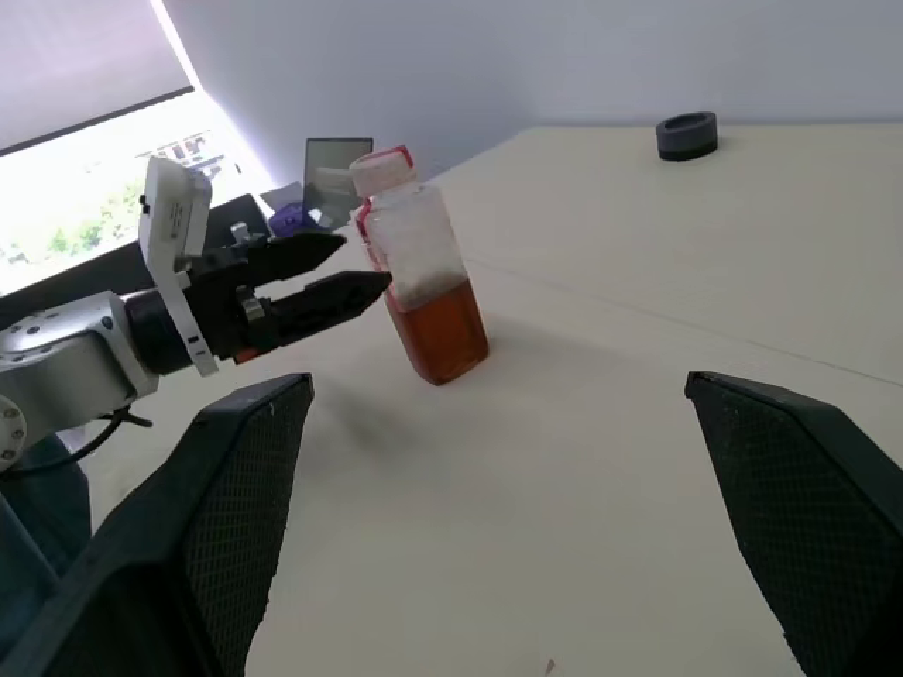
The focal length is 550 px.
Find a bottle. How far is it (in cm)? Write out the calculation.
Location: (402, 222)
Edges: (380, 152), (455, 378)
Span in the image = sqrt((455 - 380)^2 + (378 - 152)^2) = 238 px
Actual span: about 16.7 cm
Depth = focal length * actual span / span in the image = 550 * 16.7 / 238 = 38.6 cm
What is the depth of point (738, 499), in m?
0.086
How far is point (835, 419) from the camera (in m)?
0.072
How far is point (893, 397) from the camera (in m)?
0.279
